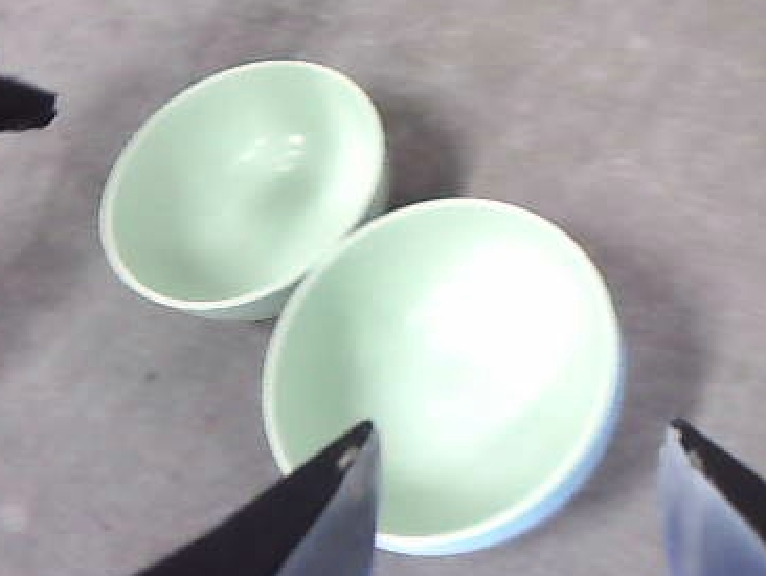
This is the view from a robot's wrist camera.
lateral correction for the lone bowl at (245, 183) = Left
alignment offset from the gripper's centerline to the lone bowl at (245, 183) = 14.5 centimeters to the left and 6.9 centimeters down
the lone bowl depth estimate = 49.8 centimeters
